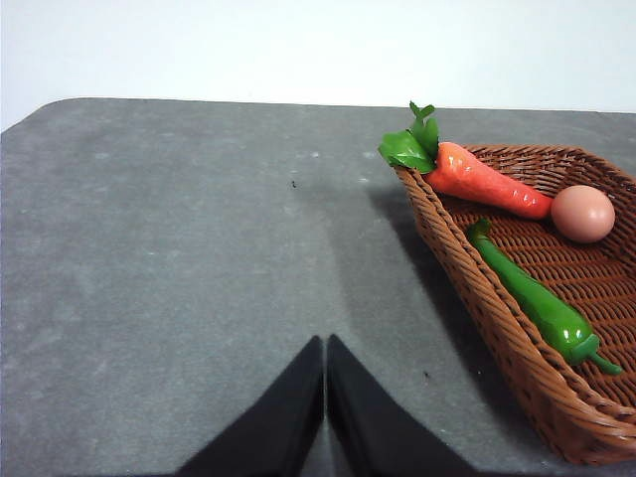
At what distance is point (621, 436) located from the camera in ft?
0.542

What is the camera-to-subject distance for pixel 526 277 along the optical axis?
0.281 metres

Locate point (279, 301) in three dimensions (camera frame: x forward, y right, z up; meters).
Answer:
(0.314, -0.032, -0.044)

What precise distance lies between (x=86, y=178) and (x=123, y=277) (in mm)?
183

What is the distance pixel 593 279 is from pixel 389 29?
0.480 meters

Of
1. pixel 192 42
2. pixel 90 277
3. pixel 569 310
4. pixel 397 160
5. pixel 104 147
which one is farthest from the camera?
pixel 192 42

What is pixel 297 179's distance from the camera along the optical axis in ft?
1.577

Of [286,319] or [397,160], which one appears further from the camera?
[397,160]

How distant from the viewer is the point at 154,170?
0.480 metres

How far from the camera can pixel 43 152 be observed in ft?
1.647

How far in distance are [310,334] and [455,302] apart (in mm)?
110

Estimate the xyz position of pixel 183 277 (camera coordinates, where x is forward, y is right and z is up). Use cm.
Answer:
(33.0, -10.4, -2.8)

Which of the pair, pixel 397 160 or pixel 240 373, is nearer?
pixel 240 373

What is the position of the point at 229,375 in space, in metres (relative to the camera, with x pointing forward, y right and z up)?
(0.259, -0.055, -0.078)

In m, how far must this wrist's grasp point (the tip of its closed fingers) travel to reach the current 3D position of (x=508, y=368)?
0.156

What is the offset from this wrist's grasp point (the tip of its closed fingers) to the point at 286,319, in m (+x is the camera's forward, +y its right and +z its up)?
(0.177, -0.027, -0.024)

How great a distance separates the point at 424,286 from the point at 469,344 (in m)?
0.060

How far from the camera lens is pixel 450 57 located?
689 mm

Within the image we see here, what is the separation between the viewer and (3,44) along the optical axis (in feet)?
2.043

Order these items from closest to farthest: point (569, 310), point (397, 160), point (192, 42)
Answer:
point (569, 310) < point (397, 160) < point (192, 42)

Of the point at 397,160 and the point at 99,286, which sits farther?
the point at 397,160

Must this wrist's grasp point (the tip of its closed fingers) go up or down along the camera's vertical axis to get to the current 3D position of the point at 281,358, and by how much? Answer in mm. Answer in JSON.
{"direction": "down", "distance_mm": 42}

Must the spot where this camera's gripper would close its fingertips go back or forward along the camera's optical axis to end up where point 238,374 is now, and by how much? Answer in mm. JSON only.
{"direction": "forward", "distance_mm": 137}

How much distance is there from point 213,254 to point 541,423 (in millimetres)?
249

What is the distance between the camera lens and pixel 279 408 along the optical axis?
0.083 metres

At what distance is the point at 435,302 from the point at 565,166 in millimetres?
211

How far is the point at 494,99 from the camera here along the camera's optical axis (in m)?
0.734
